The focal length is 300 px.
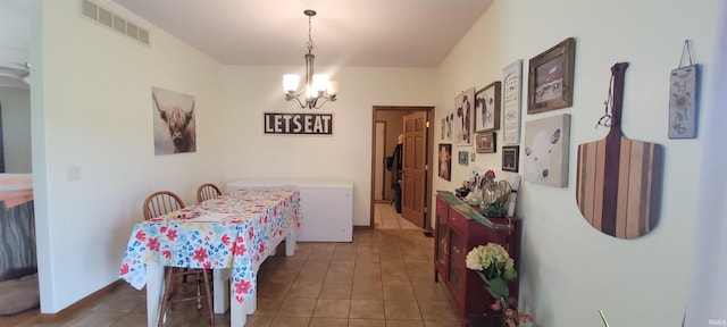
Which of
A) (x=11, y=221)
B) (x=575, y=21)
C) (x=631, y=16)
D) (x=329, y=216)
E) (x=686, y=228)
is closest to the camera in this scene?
(x=686, y=228)

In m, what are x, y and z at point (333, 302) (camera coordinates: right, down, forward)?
(-0.26, 1.22, 2.62)

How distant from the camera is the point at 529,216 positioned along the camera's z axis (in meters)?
2.00

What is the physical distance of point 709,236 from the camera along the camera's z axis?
2.57 feet

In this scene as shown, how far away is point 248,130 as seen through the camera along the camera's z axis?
4.83 meters

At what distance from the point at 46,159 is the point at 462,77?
381 centimetres

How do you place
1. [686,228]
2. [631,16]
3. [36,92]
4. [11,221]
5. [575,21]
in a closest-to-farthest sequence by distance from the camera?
[686,228] → [631,16] → [575,21] → [36,92] → [11,221]

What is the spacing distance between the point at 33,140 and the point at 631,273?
369cm

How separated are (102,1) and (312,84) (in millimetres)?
1911

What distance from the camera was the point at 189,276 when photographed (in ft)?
10.4

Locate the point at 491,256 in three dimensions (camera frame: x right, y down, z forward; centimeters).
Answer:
(80, 58, 187)

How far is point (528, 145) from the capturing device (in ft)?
6.47

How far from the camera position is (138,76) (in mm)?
3041

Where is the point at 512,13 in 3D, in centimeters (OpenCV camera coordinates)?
(111, -112, 223)

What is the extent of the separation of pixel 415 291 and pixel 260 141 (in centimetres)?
334

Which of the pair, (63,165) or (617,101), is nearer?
(617,101)

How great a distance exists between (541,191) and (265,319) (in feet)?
7.27

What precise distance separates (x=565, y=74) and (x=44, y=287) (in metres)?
3.83

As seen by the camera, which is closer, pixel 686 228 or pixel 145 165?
pixel 686 228

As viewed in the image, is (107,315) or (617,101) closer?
(617,101)

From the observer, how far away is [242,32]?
11.1 feet

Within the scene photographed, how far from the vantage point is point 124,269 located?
1.98 m

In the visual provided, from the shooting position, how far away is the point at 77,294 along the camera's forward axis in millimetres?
2461
